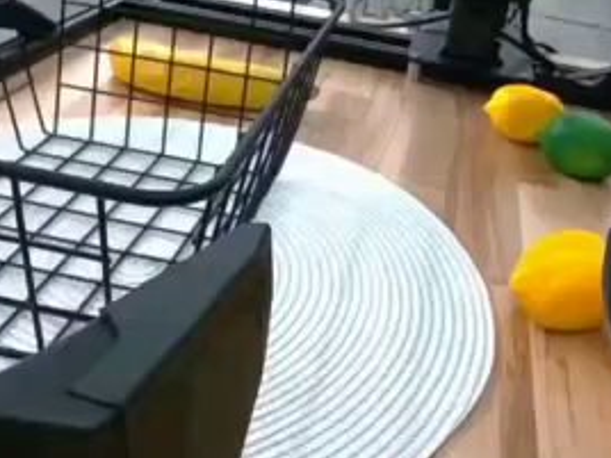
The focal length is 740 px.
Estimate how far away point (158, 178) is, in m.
0.463
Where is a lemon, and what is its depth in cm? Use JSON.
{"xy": [520, 108], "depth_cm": 60.7}
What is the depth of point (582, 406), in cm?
33.8
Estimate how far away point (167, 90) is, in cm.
58.2
